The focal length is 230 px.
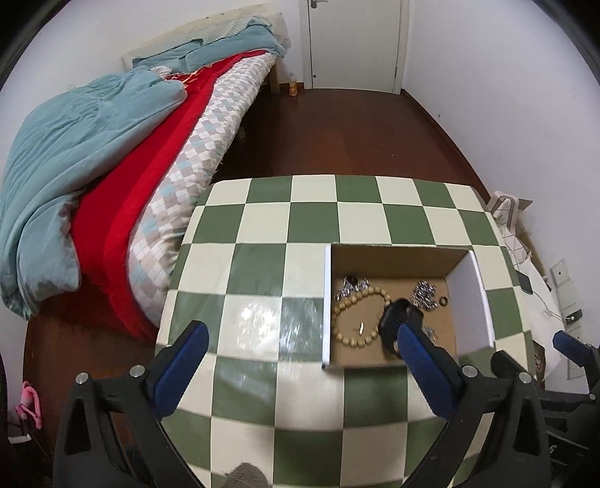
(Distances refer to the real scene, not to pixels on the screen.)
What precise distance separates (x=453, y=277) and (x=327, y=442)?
25.6 cm

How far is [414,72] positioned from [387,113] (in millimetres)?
568

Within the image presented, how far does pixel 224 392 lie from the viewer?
222 millimetres

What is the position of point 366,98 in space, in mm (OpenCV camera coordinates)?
(569, -1371, 1627)

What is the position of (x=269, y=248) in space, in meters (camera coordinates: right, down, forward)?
(-0.046, -0.009, 0.323)

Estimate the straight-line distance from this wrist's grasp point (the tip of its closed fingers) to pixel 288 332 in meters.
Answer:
0.143

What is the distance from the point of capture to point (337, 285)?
0.285 metres

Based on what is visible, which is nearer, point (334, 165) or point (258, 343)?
point (258, 343)

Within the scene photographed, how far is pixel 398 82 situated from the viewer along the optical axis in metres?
1.605

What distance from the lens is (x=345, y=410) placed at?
0.208 meters

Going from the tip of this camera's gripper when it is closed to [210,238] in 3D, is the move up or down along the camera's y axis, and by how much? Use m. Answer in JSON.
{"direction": "up", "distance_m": 0.059}

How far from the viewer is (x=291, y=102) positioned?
1589 millimetres

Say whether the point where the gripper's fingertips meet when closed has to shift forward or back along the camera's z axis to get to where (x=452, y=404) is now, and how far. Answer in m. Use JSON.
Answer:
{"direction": "back", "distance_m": 0.076}

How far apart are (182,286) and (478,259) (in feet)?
1.503

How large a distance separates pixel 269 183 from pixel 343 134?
1.103 m

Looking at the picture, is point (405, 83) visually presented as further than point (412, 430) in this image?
Yes

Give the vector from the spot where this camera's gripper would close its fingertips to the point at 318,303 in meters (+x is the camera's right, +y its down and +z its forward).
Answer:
(0.021, 0.025, 0.147)

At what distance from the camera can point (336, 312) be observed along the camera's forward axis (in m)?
0.263

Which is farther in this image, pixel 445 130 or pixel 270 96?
pixel 270 96

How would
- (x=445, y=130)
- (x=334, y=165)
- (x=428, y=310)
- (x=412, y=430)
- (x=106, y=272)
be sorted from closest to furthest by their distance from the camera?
1. (x=412, y=430)
2. (x=428, y=310)
3. (x=106, y=272)
4. (x=334, y=165)
5. (x=445, y=130)

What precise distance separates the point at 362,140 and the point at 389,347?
1296 mm

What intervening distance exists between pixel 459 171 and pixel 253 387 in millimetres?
1475

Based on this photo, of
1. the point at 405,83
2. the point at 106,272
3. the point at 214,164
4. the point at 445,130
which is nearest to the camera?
the point at 106,272

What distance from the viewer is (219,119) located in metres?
0.570

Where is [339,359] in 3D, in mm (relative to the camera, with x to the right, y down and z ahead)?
(43, 118, 239)

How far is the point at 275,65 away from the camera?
1492 millimetres

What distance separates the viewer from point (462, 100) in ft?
2.924
